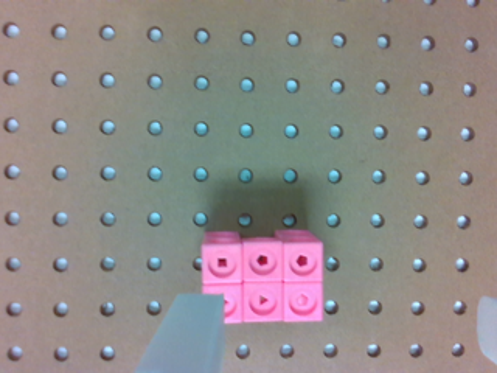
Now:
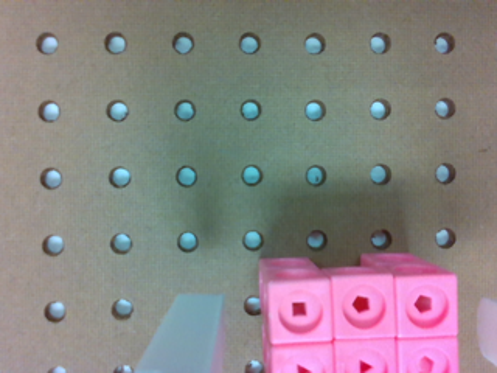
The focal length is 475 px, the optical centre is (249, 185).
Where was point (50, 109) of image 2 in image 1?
[60, 124]
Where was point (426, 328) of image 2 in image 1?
[302, 276]
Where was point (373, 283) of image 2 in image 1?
[269, 247]
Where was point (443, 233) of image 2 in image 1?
[333, 217]
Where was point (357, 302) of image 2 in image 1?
[260, 258]
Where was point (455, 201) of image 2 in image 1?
[341, 196]
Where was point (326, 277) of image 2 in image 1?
[240, 242]
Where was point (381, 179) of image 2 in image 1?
[291, 179]
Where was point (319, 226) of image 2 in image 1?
[246, 210]
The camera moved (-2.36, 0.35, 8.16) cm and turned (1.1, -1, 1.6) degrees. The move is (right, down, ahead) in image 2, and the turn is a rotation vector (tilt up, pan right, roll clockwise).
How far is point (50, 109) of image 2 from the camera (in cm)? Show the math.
Same point in image 1: (60, 124)
Lens distortion: small
With the camera's turn undone = (60, 124) rotated by (-1.1, 1, -1.6) degrees = (68, 139)
Parallax in y = 139 − 109 = 30 px
Pixels from centre = 139 − 185 = -46 px
Depth = (focal length × move down − pixels from centre × move ahead) / parallax = (475 × 0.35 − (-46) × 8.16) / 30 = (166.25 − (-375.36)) / 30 = 541.61 / 30 = 18.1 cm
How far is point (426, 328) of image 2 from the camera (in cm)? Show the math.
Same point in image 1: (302, 276)
Lens distortion: small
With the camera's turn undone = (302, 276) rotated by (-1.1, 1, -1.6) degrees = (313, 284)
Parallax in x = 313 − 426 = -113 px
Pixels from centre = 313 − 249 = 64 px
Depth = (focal length × move right − pixels from centre × move ahead) / parallax = (475 × (-2.36) − 64 × 8.16) / (-113) = (-1121 − 522.24) / (-113) = -1643.24 / (-113) = 14.5 cm
